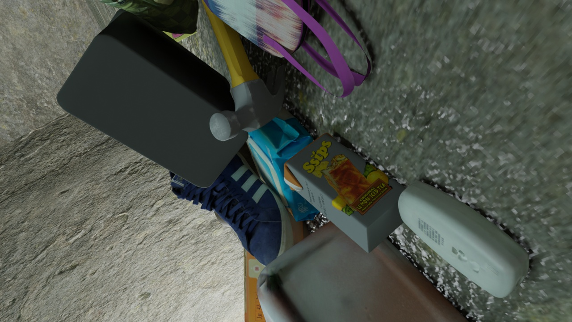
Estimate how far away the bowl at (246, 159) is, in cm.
77.4
